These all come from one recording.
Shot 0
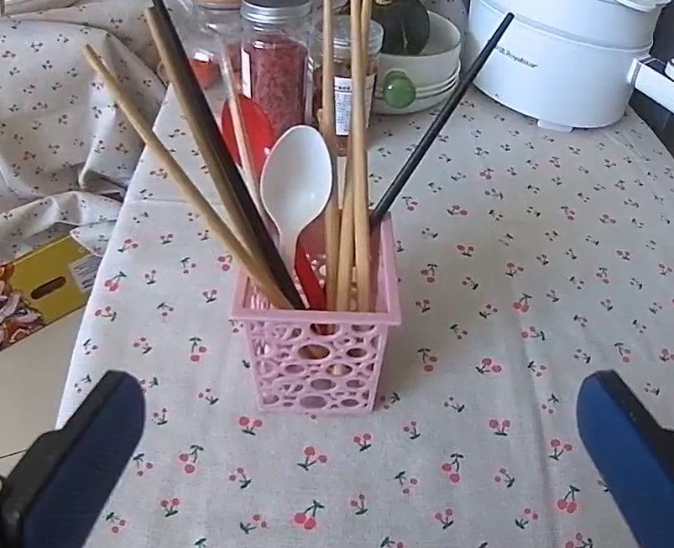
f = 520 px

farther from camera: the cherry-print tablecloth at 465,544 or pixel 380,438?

pixel 380,438

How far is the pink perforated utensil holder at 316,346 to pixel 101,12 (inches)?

19.6

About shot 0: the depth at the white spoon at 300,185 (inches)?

10.3

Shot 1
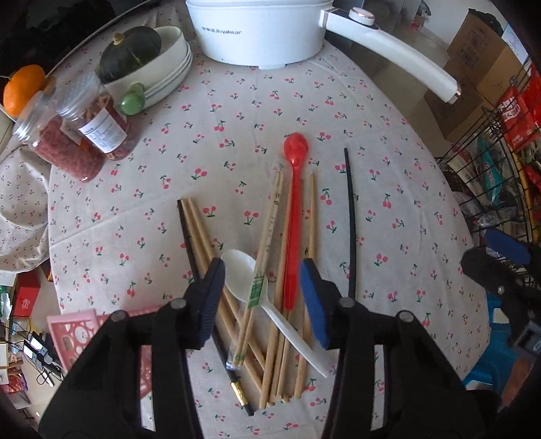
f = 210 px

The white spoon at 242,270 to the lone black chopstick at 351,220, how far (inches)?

4.7

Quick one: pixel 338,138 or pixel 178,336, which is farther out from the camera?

pixel 338,138

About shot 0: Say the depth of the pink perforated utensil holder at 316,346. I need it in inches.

10.2

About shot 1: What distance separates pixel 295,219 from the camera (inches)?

7.8

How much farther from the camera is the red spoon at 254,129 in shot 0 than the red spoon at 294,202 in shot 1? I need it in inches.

2.1

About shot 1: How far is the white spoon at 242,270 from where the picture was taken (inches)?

7.3

